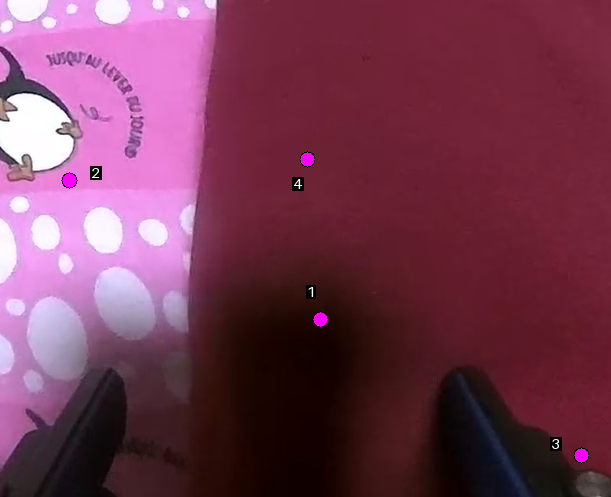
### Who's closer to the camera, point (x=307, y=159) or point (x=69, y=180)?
point (x=307, y=159)

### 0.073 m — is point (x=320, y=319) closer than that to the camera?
nope

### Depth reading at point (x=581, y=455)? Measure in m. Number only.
0.118

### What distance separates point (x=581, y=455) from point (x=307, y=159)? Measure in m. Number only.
0.101

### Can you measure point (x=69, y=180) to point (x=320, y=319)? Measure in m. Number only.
0.103

